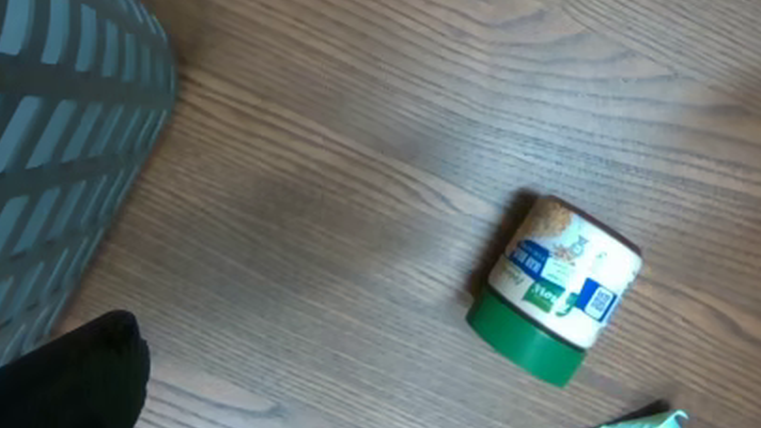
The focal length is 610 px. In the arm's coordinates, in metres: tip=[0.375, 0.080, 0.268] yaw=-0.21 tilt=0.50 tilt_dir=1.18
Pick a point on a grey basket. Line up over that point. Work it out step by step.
Grey basket: at (10, 96)
Spot straight below the gripper: (396, 203)
Error right in the image ≈ -0.108 m
Error up in the image ≈ 0.043 m
Image right, in the arm's axes = (cos(yaw), sin(yaw)) = (cos(-0.21), sin(-0.21)) = (0.978, -0.208)
Image up, in the arm's axes = (-sin(yaw), cos(yaw)) = (0.208, 0.978)
Move = error right · image right + error up · image up = -0.108 · (0.978, -0.208) + 0.043 · (0.208, 0.978) = (-0.097, 0.065) m
Goal = tip + move = (0.375, 0.080) + (-0.097, 0.065) = (0.278, 0.145) m
Length of the move = √((-0.097)² + 0.065²) = 0.117 m
Already lined up (within 0.02 m)? 0.117 ≥ 0.02, so no
